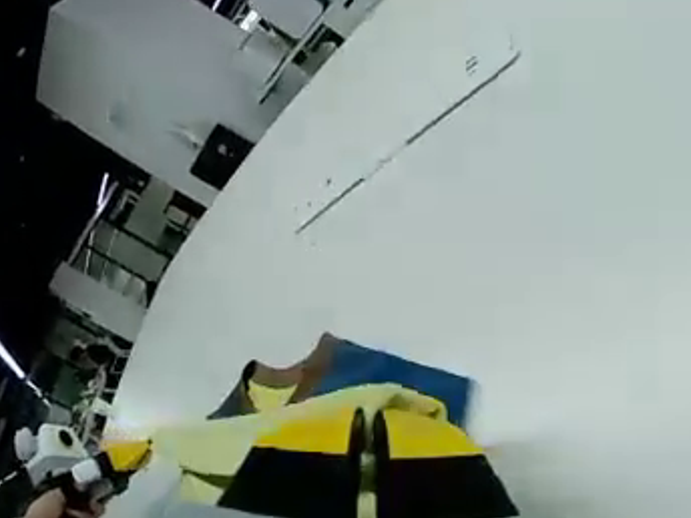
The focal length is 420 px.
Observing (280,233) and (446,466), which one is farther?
(280,233)

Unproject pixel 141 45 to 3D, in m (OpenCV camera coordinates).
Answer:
(-1.368, -1.365, 2.304)

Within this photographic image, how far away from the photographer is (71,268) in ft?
16.45

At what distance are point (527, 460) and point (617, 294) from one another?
0.07m

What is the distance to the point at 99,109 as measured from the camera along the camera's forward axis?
2.58 meters

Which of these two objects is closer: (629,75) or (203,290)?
(629,75)

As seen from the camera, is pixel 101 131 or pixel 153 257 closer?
pixel 101 131

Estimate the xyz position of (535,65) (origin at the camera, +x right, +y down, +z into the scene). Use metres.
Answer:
(0.120, -0.120, 0.228)

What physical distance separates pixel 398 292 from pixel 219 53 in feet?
9.56

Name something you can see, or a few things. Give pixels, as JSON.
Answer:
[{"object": "yellow garment", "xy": [221, 446]}]

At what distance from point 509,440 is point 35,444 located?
0.47m

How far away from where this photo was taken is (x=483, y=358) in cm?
16.8

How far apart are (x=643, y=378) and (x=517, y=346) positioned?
0.06m

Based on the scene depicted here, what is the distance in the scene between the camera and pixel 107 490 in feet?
1.09

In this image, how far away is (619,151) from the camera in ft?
0.49

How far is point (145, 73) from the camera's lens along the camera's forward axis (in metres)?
2.29

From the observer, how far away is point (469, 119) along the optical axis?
0.27 metres

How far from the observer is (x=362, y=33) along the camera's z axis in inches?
30.30
